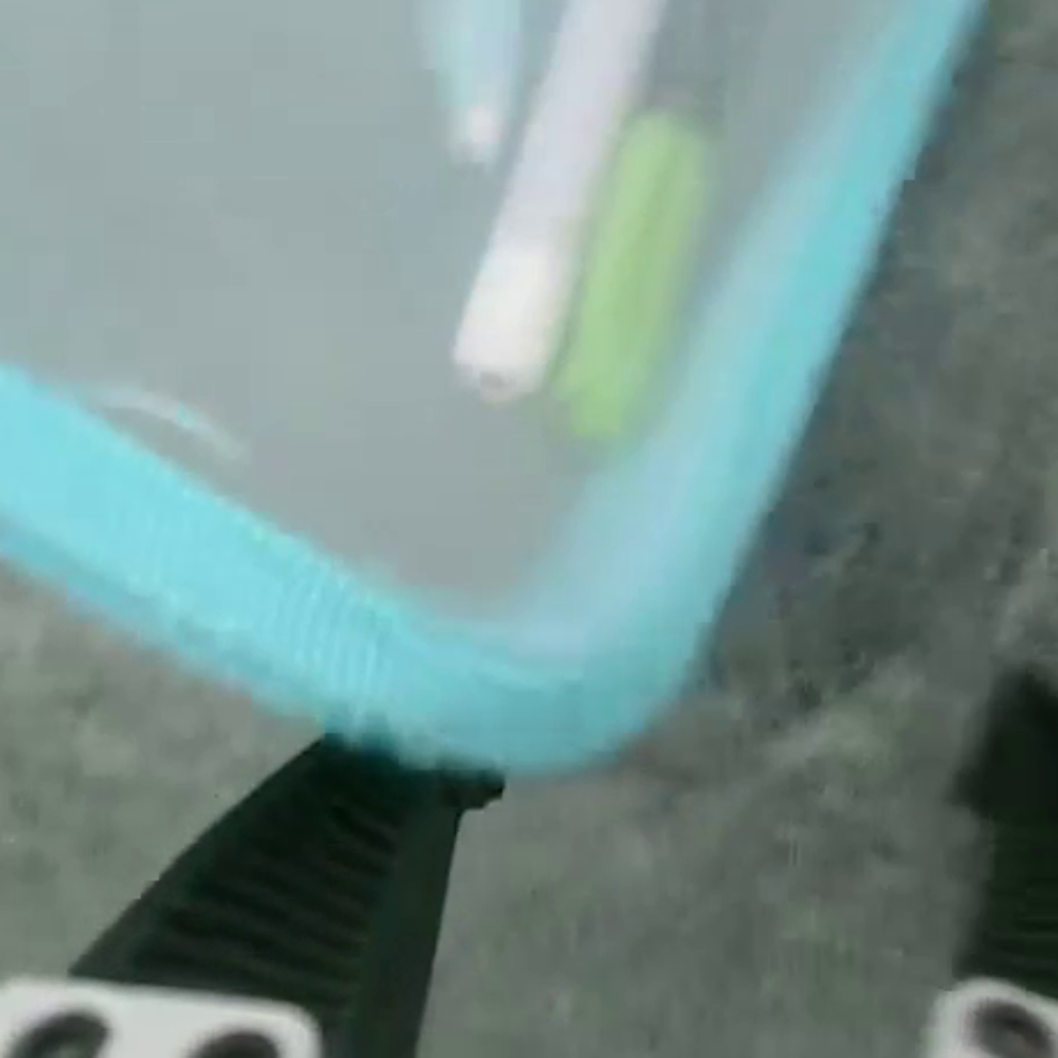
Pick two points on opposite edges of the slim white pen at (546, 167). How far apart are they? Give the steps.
Real size ~ 1.3 cm
Edge pixels: (516, 158), (598, 184)
Size in pixels = sqrt((598 - 516)**2 + (184 - 158)**2) = 86 px
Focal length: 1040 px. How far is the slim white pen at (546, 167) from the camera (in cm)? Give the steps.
Depth = focal length * real size / size in pixels = 1040 * 1.3 / 86 = 15.7 cm
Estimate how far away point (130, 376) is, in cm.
15.3
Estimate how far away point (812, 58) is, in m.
0.164
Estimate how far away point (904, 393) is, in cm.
19.5
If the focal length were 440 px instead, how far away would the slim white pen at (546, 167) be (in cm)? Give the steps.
Depth = focal length * real size / size in pixels = 440 * 1.3 / 86 = 6.7 cm
